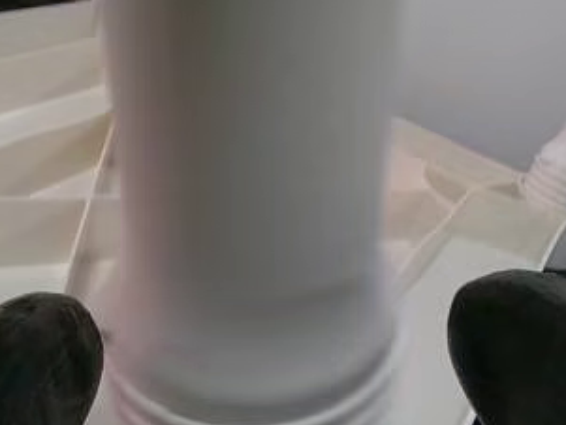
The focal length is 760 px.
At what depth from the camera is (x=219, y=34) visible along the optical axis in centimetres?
8.3

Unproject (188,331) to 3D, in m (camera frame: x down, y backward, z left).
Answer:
(0.016, -0.102, 0.013)

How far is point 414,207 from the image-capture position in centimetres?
43.9

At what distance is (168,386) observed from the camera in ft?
0.342

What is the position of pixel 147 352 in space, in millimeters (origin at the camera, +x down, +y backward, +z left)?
(20, -105, 19)

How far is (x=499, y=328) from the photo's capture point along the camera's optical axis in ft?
0.306

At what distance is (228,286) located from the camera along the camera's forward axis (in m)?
0.099

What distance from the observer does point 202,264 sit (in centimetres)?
9.7

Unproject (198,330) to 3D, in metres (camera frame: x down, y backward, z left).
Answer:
(0.016, -0.102, 0.011)

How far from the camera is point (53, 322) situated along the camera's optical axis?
0.088 meters

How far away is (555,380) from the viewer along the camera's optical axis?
0.079 meters

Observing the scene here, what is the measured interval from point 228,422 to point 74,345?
0.026 m

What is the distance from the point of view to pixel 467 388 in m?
0.102
